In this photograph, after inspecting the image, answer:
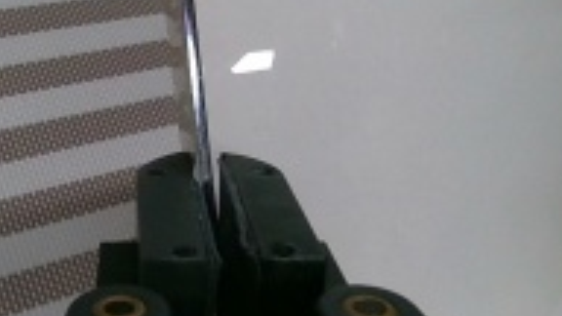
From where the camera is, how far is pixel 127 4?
231mm

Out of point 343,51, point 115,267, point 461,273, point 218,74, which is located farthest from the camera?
point 461,273

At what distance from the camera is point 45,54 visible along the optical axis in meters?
0.206

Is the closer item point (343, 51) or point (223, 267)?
point (223, 267)

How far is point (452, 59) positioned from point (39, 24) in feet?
0.438

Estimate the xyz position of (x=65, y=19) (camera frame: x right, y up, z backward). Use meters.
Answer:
(-0.076, 0.050, -0.216)

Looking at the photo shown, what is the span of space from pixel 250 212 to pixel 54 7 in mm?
161

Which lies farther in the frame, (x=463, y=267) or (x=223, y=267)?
(x=463, y=267)

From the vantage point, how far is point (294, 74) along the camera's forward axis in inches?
5.17

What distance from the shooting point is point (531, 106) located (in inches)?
6.99

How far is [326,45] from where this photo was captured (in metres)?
0.137

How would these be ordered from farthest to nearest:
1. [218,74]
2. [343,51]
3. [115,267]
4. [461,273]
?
[461,273]
[343,51]
[218,74]
[115,267]

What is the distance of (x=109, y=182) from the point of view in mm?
196

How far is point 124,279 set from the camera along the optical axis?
0.079 meters

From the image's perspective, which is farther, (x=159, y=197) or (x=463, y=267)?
(x=463, y=267)

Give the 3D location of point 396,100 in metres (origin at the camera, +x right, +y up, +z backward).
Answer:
(0.025, 0.013, -0.151)

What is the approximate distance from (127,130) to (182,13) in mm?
114

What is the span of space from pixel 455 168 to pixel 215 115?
7.1 cm

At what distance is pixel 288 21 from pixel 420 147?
47mm

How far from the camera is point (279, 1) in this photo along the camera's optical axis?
0.426 feet

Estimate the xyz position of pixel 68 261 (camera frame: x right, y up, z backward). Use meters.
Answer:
(-0.062, -0.031, -0.179)

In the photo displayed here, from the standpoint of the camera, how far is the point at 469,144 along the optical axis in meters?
0.167

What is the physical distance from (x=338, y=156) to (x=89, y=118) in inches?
3.87
